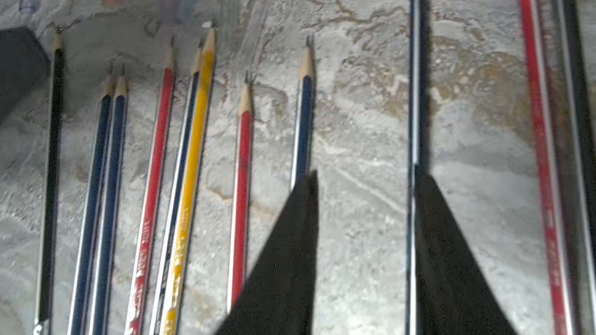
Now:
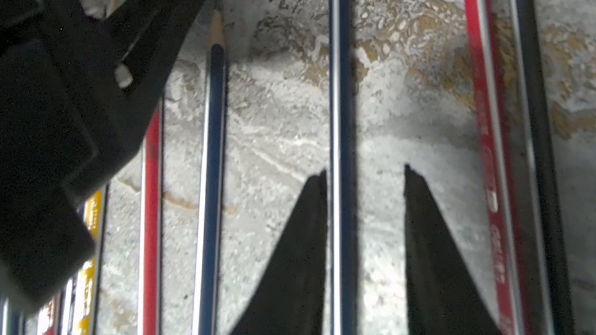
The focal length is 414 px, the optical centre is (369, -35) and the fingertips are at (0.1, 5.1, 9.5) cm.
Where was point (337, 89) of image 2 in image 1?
[416, 122]
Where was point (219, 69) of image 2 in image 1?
[308, 98]
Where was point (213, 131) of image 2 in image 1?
[301, 151]
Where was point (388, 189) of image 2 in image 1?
[456, 207]
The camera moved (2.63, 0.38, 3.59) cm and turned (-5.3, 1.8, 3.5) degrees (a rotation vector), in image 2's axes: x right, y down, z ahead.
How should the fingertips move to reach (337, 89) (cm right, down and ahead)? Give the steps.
In image 1: (416, 122)
Lens distortion: small
Without the rotation = (416, 122) rotated by (5.3, -1.8, -3.5) degrees = (410, 77)
Shift in x = 410 - 337 = 73 px
Pixels from centre = 410 - 369 = 41 px
Depth = (focal length × move right - pixels from centre × move ahead) / shift = (414 × 2.63 - 41 × 3.59) / 73 = (1088.82 - 147.19) / 73 = 941.63 / 73 = 12.9 cm
Right of the camera ≈ -1.0 cm
Down from the camera ≈ 3.6 cm
From the fingertips = (right, down, depth) - fingertips = (-1.0, 3.6, 12.9) - (0.1, 5.1, 9.5) = (-1.1, -1.5, 3.4) cm
Between the fingers? no
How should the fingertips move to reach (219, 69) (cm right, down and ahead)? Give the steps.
In image 1: (308, 98)
Lens distortion: small
Without the rotation = (308, 98) rotated by (5.3, -1.8, -3.5) degrees = (303, 61)
Shift in x = 303 - 219 = 84 px
Pixels from centre = 303 - 369 = -66 px
Depth = (focal length × move right - pixels from centre × move ahead) / shift = (414 × 2.63 - (-66) × 3.59) / 84 = (1088.82 - (-236.94)) / 84 = 1325.76 / 84 = 15.8 cm
Right of the camera ≈ -5.7 cm
Down from the camera ≈ 3.7 cm
From the fingertips = (right, down, depth) - fingertips = (-5.7, 3.7, 15.8) - (0.1, 5.1, 9.5) = (-5.8, -1.4, 6.3) cm
Between the fingers? no
